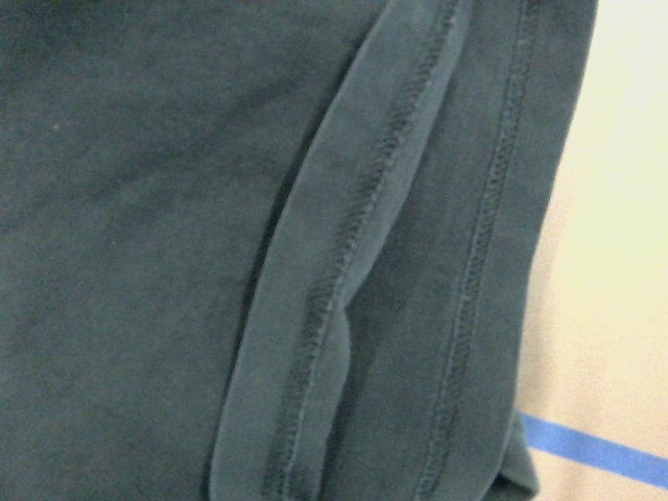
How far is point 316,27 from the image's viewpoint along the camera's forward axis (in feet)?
0.47

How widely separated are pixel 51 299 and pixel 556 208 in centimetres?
16.0

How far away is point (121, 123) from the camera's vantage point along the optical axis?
0.14 metres

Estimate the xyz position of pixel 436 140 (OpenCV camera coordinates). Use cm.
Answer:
(3.1, -3.3, 14.8)

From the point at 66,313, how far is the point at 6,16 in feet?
0.28

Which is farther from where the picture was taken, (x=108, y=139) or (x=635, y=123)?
(x=635, y=123)

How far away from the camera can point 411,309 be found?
0.15 m

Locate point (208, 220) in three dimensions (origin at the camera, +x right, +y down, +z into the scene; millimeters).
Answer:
(-37, -8, 142)

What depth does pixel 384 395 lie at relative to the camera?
0.14 metres

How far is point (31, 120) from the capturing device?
135 millimetres

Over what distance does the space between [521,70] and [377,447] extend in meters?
0.12

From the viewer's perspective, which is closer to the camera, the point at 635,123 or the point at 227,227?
the point at 227,227

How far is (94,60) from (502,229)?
130 mm

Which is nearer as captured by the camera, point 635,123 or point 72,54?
point 72,54

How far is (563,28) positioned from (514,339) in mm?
97

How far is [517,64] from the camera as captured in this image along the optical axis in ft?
0.49

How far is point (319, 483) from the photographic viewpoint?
0.14 metres

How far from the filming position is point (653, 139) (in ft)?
0.55

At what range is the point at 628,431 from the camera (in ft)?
0.54

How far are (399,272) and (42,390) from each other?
4.21 inches

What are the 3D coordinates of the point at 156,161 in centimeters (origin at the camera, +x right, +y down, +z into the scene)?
(-5.2, -2.5, 14.0)
